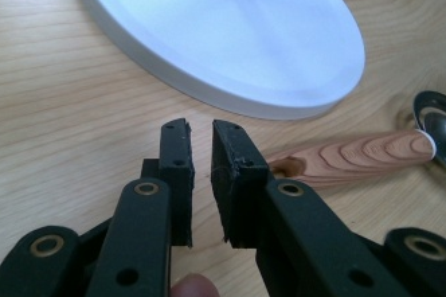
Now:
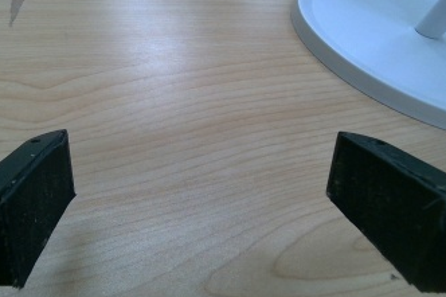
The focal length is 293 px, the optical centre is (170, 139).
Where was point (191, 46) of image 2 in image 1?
out of view
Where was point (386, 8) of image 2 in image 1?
out of view
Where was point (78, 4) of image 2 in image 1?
out of view
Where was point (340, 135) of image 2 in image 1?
on the gripper
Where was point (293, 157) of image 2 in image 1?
out of view
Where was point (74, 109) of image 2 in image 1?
out of view
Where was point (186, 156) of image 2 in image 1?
out of view
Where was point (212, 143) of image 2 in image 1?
out of view
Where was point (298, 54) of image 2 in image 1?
[63, 8]
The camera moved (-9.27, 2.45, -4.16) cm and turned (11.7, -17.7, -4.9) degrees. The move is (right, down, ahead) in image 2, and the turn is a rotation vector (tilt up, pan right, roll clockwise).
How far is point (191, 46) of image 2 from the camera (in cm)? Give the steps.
Same point in image 1: out of view, so can't triangulate
Depth ≈ 20.0 cm
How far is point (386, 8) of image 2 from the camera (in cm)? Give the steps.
Same point in image 1: out of view, so can't triangulate
Depth ≈ 25.2 cm
